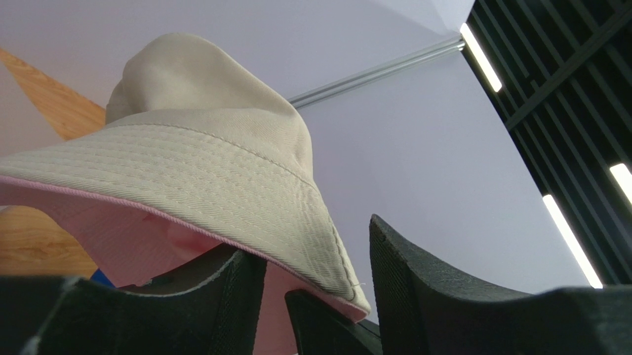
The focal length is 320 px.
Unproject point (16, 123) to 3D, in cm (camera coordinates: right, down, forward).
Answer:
(-46.1, -8.7, 48.0)

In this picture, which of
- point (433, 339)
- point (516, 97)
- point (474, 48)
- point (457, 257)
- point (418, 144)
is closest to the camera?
point (433, 339)

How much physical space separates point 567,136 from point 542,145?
224 mm

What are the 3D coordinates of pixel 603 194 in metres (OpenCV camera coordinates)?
(1.893, 0.093, 2.120)

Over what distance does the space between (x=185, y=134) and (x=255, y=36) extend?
2.058 ft

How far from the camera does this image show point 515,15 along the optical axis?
2.33 metres

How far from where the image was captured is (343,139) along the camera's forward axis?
36.44 inches

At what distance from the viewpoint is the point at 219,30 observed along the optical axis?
0.63 metres

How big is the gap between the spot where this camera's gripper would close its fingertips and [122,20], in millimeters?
592

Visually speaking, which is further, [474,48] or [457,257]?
[474,48]

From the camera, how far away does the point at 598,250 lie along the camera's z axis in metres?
2.28

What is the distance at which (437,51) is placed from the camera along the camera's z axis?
3.061ft

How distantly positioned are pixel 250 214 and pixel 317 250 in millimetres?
29

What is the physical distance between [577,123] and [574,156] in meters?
0.25

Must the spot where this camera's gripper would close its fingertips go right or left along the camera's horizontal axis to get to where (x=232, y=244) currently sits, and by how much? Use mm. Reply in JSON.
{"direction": "left", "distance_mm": 27}

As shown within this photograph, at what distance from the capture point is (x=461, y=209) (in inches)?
33.15

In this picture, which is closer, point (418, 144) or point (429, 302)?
point (429, 302)

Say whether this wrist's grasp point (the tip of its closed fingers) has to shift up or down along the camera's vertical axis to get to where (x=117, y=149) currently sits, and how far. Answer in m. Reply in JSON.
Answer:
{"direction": "up", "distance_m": 0.030}

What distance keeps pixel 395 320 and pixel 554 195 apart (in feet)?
9.86

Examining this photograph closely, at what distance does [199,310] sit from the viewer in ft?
0.20

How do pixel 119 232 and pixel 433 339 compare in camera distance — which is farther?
pixel 119 232

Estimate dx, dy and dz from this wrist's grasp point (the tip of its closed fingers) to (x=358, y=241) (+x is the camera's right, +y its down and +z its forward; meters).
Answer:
(0.100, 0.142, 0.696)

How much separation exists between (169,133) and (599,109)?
8.755 feet

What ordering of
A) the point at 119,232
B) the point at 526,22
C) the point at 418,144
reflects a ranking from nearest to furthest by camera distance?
1. the point at 119,232
2. the point at 418,144
3. the point at 526,22

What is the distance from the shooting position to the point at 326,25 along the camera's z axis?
71.6cm

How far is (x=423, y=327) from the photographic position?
6.7cm

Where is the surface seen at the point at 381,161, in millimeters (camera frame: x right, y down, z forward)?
(171, -54, 897)
